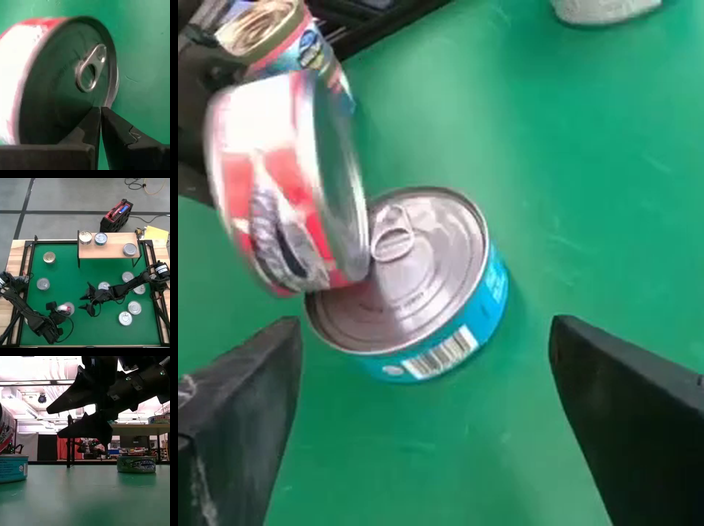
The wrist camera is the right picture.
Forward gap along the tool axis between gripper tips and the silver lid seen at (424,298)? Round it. 3 in from the fingertips.
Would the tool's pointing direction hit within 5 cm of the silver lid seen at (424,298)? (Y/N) Y
